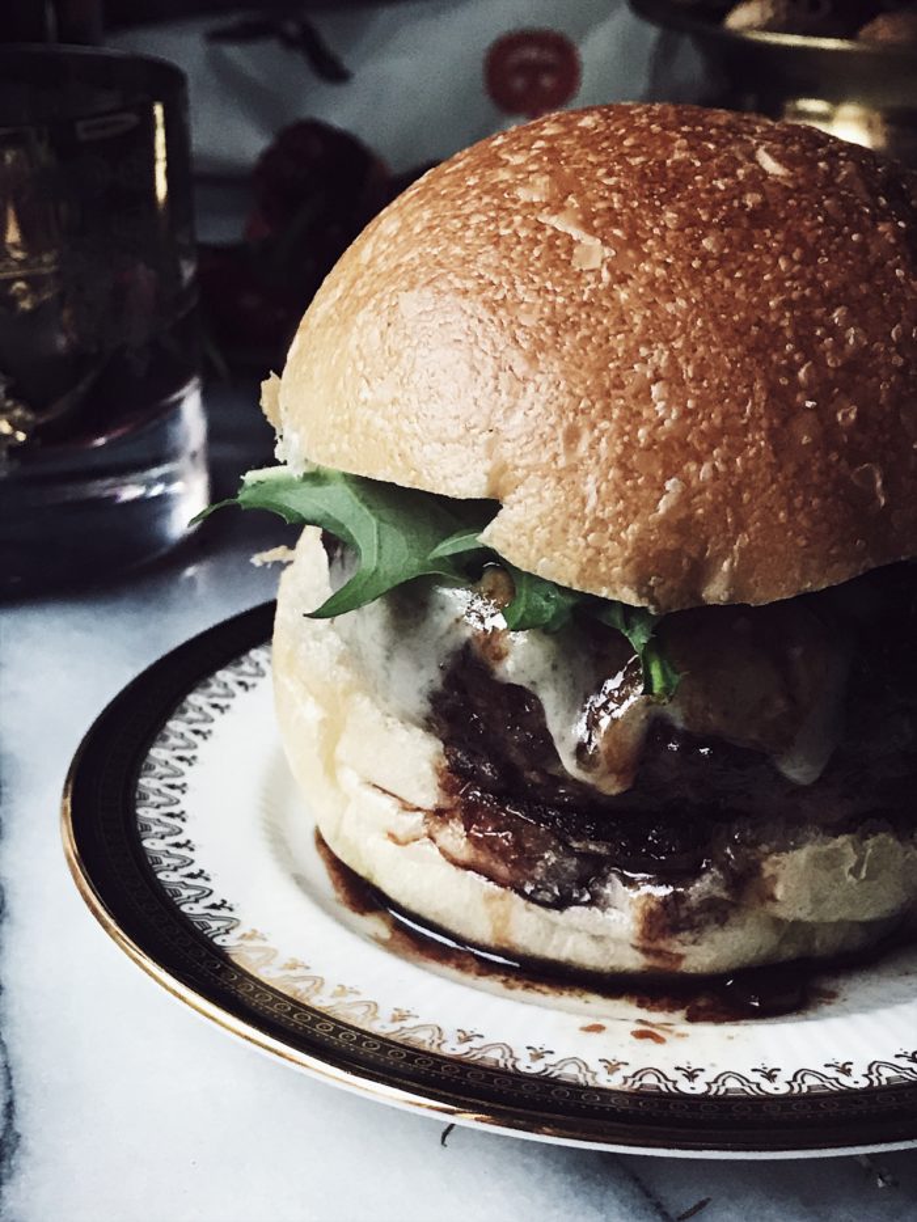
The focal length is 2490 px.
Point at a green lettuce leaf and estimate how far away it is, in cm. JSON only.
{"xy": [435, 550], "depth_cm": 35.3}
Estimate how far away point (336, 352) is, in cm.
37.0
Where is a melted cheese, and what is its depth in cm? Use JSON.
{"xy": [578, 684], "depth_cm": 35.2}
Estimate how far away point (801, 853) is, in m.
0.357
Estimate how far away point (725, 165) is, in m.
0.360
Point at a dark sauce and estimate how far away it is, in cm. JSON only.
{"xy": [575, 984], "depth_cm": 36.3}
